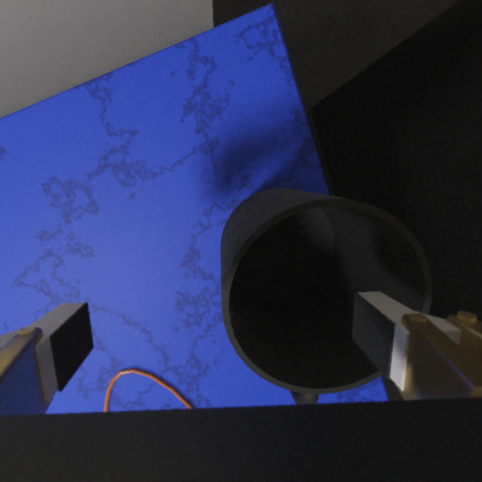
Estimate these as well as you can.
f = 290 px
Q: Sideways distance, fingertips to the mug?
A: 7.3cm to the right
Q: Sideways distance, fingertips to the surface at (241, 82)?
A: 1.5cm to the right
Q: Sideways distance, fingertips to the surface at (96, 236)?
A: 9.4cm to the left
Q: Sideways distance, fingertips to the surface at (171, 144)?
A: 3.5cm to the left
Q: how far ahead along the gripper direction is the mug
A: 10.6cm
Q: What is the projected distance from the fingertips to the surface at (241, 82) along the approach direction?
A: 10.9cm
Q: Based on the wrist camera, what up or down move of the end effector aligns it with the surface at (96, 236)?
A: 1.4cm up
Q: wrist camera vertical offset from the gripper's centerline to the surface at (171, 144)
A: 8.1cm up
